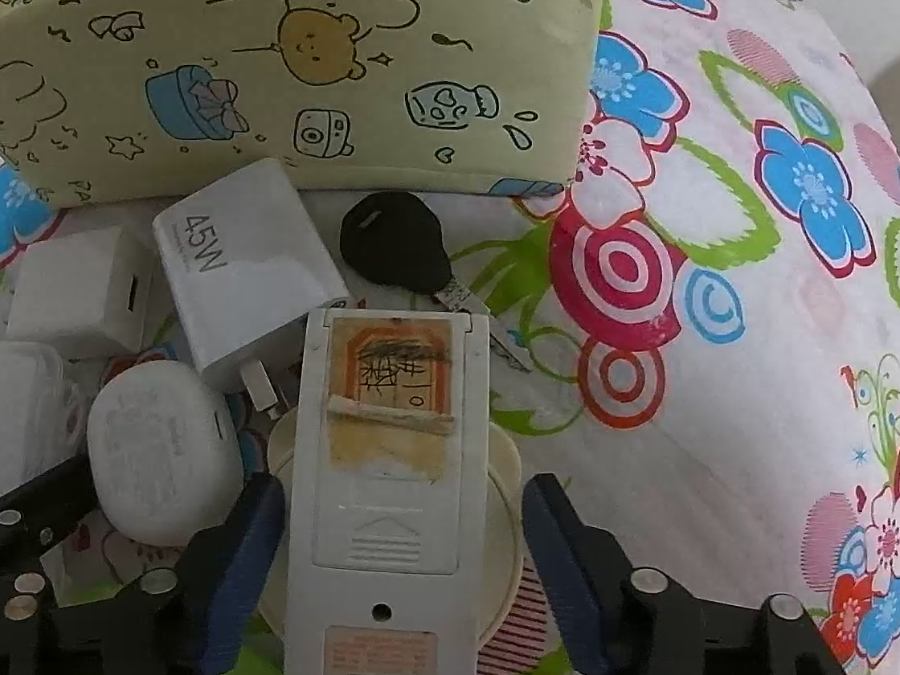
### The black key fob — how wide is it in reality?
A) 1.4 in
B) 0.8 in
C) 0.4 in
A

### Is the cream disc farther from the camera than the black key fob, or is it the other way around?
A) the cream disc
B) the black key fob
B

### At what distance from the camera does the white remote appear?
A) 4.0 in
B) 1.9 in
A

